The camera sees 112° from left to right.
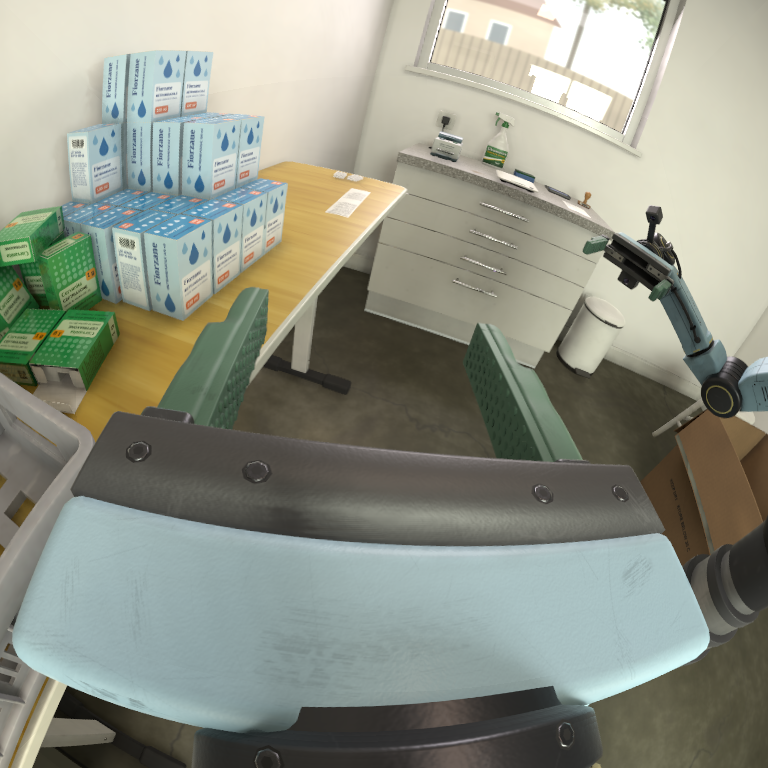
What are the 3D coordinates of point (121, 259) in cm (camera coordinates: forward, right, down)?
(38.1, -31.5, -14.9)

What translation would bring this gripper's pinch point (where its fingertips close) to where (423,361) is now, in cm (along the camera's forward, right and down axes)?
(155.6, 17.7, -7.6)

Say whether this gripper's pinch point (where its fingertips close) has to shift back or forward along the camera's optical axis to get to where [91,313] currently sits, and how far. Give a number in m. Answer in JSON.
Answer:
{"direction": "forward", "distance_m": 0.199}

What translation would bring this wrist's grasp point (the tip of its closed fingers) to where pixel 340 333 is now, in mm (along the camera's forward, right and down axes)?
(1573, -188, -202)

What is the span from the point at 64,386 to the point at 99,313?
93mm

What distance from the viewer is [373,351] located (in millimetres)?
1681

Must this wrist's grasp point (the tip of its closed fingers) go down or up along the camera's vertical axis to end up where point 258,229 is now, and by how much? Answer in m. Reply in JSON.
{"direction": "up", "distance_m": 0.203}

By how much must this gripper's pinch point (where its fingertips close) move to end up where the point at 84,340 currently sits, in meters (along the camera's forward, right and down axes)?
(0.169, -0.303, -0.022)

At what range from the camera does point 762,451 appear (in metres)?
1.09

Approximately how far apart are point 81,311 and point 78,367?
101 mm

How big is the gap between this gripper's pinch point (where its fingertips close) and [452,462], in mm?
91

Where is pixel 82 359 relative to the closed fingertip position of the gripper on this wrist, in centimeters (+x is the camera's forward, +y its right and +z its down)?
(15.1, -28.8, -0.1)

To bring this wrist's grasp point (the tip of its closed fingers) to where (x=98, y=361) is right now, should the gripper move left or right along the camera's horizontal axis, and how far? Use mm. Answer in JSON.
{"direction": "left", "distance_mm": 294}

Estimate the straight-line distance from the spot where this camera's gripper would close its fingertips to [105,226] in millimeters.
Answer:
414

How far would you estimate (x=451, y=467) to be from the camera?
68 millimetres

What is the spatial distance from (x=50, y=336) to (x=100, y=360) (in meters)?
0.07

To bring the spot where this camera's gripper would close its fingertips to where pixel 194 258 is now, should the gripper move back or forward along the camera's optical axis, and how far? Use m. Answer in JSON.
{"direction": "forward", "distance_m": 0.247}

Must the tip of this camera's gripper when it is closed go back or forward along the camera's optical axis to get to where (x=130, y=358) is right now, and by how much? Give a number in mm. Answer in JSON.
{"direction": "forward", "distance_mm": 209}

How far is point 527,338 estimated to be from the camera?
1.71 meters

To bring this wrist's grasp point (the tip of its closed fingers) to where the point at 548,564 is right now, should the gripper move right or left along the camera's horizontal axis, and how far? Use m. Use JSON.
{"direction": "right", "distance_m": 0.031}
